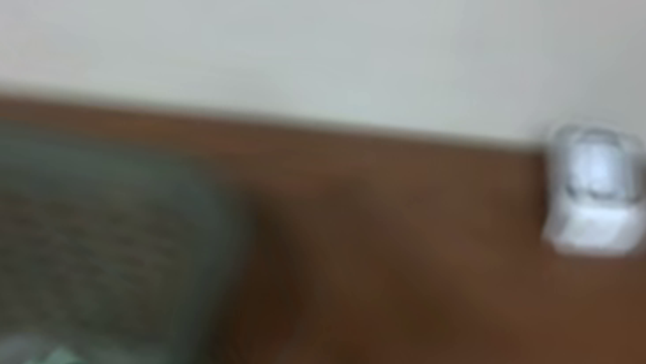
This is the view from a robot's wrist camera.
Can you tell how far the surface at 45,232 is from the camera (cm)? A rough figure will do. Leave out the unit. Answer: 44
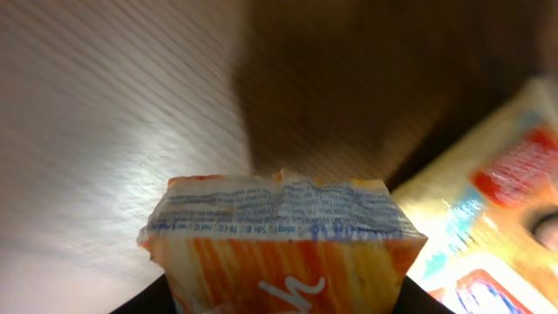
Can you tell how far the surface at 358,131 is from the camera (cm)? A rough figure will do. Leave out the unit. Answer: 13
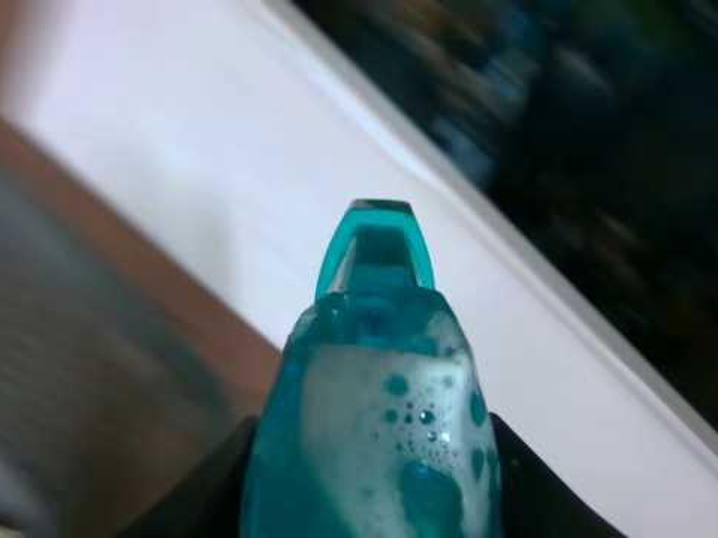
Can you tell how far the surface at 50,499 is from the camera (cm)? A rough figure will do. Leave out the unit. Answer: 44
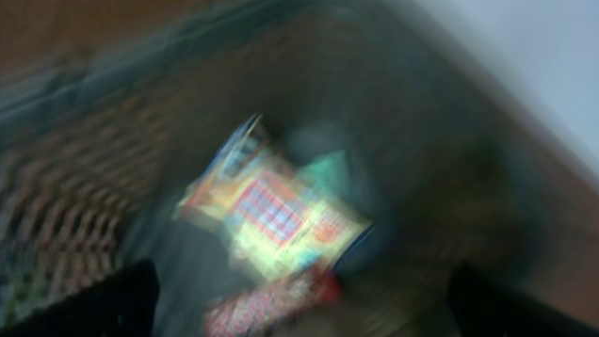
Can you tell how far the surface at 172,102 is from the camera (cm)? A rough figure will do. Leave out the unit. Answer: 30
